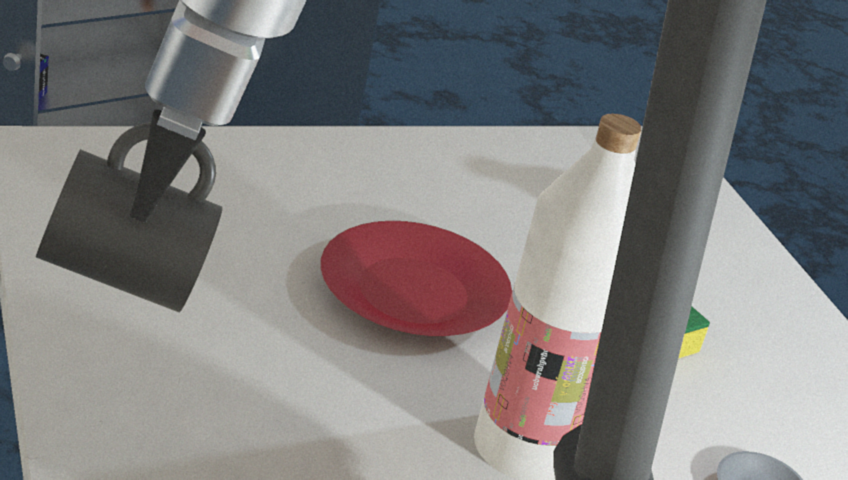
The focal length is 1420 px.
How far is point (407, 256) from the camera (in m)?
1.378
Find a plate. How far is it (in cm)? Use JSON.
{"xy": [416, 278], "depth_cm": 135.1}
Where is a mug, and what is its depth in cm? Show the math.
Pixel: (125, 242)
Opposite edges: (66, 179), (213, 235)
Apparent span = √((213 - 66)² + (235 - 179)²) = 157 px
Actual span ≈ 8.9 cm
Distance = focal length · actual span / apparent span = 1420 · 8.9 / 157 = 80.5 cm
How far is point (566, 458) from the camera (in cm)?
97.3
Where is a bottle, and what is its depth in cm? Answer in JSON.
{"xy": [557, 308], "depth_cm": 105.6}
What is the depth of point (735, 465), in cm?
119.8
